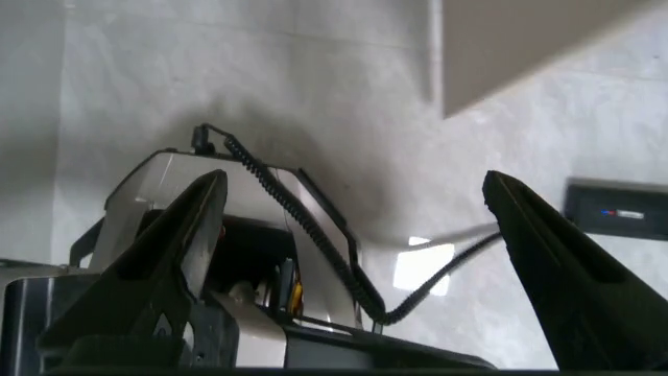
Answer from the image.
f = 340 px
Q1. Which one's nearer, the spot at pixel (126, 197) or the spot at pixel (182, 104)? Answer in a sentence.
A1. The spot at pixel (126, 197) is the nearer one.

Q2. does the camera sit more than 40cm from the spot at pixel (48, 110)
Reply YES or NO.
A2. YES

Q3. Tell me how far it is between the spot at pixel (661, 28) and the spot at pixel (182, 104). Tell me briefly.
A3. Straight line: 102.4cm.

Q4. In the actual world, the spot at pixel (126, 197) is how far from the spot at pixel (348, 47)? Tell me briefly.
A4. About 53.5cm.

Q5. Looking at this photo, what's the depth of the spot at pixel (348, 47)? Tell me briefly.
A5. Approximately 75.7cm.

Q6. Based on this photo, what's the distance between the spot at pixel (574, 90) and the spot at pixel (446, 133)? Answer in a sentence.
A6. It comes to 27.2cm.

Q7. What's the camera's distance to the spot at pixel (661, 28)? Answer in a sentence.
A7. It's roughly 67.1cm from the lens.

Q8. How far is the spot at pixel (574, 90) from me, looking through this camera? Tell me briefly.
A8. Roughly 70.3cm.

